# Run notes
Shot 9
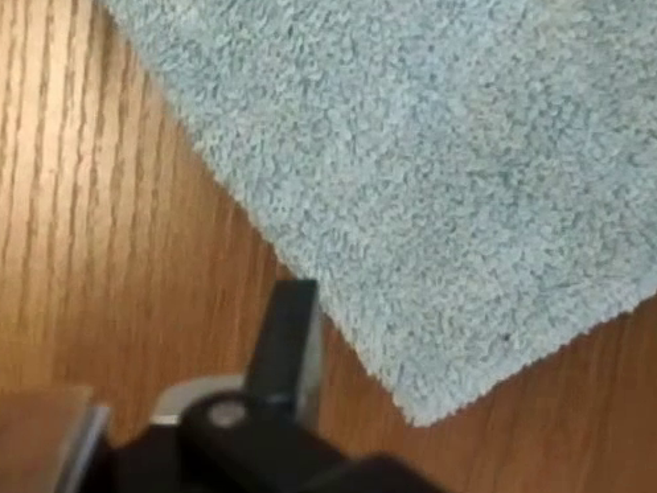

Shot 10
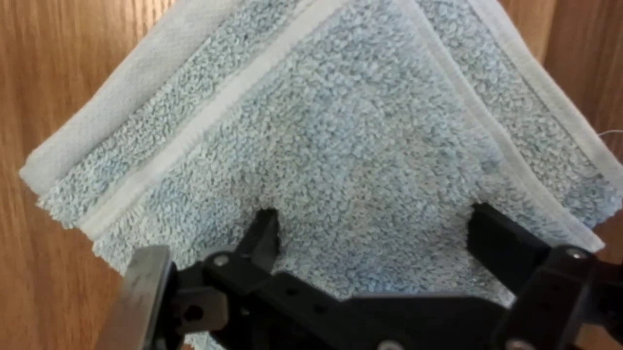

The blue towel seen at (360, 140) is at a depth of 14 cm.
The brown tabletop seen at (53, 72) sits 14 cm from the camera.
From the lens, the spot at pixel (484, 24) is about 14 cm away.
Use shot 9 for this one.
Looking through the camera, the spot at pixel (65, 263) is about 27 cm away.
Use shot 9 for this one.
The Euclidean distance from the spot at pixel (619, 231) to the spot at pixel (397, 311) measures 6 cm.
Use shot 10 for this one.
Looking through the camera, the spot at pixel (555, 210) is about 15 cm away.
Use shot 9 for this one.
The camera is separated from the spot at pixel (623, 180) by 23 cm.
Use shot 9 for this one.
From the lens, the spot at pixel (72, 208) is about 26 cm away.
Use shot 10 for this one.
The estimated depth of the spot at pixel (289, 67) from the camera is 14 cm.
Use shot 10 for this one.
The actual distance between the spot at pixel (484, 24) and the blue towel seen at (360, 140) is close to 6 cm.
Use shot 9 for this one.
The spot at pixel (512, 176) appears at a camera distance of 23 cm.
